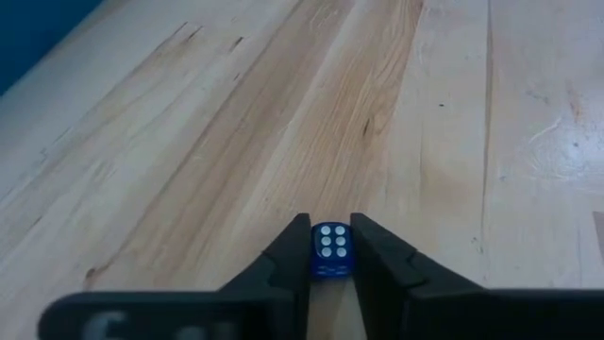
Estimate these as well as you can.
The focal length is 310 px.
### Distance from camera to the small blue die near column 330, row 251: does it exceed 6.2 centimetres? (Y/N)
Y

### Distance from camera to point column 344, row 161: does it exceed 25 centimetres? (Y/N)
N

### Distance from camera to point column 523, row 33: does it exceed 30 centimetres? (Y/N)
N

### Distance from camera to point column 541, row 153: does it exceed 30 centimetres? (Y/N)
N

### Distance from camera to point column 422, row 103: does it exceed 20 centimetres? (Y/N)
N

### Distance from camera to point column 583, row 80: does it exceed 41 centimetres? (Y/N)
N

